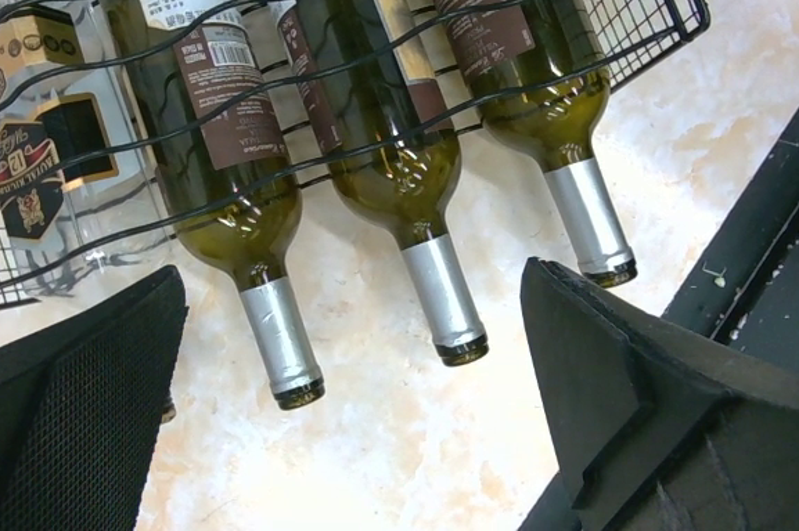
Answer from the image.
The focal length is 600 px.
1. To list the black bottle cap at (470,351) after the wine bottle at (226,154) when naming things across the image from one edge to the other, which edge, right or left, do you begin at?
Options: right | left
left
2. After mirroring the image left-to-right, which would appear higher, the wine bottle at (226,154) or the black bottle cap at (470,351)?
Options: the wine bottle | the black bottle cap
the wine bottle
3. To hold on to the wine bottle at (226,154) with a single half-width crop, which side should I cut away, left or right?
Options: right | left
right
